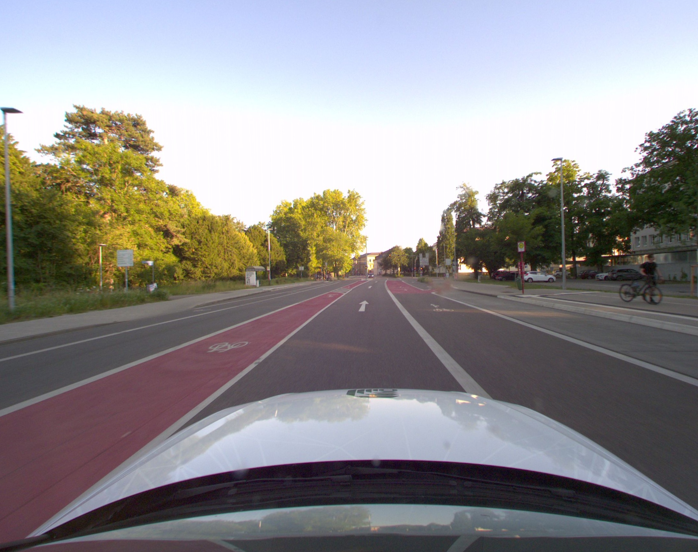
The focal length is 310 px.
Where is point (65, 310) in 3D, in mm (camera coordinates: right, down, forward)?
(-13220, 1607, 15523)

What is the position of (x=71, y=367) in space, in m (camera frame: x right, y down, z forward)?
(-4.92, 1.60, 5.91)

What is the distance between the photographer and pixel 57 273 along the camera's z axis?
2631 cm

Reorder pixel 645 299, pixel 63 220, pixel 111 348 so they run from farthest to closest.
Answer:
pixel 63 220, pixel 645 299, pixel 111 348

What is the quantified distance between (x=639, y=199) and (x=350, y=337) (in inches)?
1539

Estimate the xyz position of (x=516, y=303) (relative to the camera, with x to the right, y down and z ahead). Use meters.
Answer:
(7.89, 1.28, 14.07)

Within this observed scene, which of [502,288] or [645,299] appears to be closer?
[645,299]

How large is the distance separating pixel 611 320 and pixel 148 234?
39.6 metres

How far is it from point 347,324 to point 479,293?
1491cm

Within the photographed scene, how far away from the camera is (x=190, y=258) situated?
6745 cm

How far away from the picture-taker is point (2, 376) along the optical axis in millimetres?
5690

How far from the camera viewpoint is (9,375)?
18.5 feet

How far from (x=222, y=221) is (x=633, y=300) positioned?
248ft

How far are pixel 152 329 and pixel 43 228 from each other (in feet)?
74.6

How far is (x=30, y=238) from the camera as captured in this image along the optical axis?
23543 millimetres

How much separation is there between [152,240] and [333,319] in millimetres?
36075

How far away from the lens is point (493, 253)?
47987 mm

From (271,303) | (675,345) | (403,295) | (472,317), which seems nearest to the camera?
(675,345)

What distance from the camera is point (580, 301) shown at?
12360 millimetres

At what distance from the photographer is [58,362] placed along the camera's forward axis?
6.32 metres

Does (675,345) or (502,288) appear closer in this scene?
(675,345)

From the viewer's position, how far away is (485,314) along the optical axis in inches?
418

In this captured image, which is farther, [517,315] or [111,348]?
[517,315]
